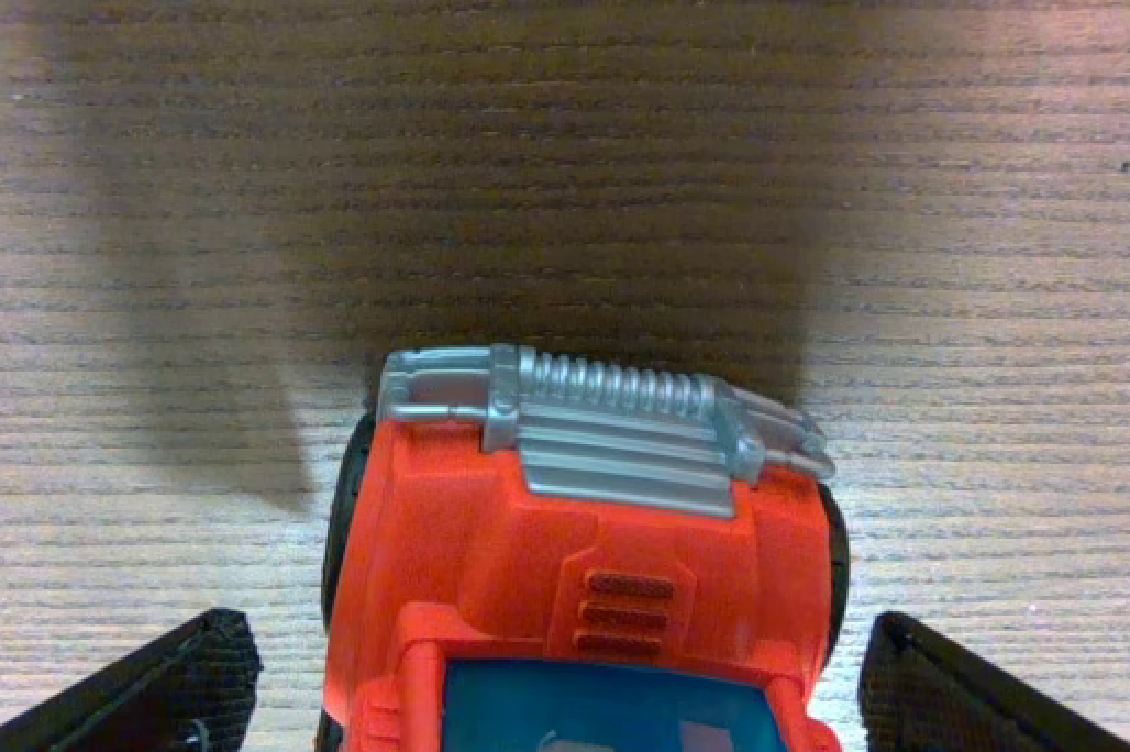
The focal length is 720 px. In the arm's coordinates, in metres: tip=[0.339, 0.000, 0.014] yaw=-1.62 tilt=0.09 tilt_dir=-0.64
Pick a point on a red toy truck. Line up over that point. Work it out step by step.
Red toy truck: at (590, 559)
Where the gripper would land: (535, 538)
Offset right in the picture ≈ 0.004 m
Offset up in the picture ≈ 0.025 m, ignoring height (the point only appears below the landing spot because of the viewpoint)
Picture right, in the arm's axes = (cos(yaw), sin(yaw)) = (cos(-1.62), sin(-1.62)) = (-0.049, -0.999)
Picture up, in the arm's axes = (-sin(yaw), cos(yaw)) = (0.999, -0.049)
Move = offset right · picture right + offset up · picture up = 0.004 · (-0.049, -0.999) + 0.025 · (0.999, -0.049) = (0.025, -0.005) m
Goal = tip + move = (0.339, 0.000) + (0.025, -0.005) = (0.364, -0.005) m
Distance to move = √(0.025² + (-0.005)²) = 0.025 m
Lined up before moving (within 0.02 m)? 0.025 ≥ 0.02, so no
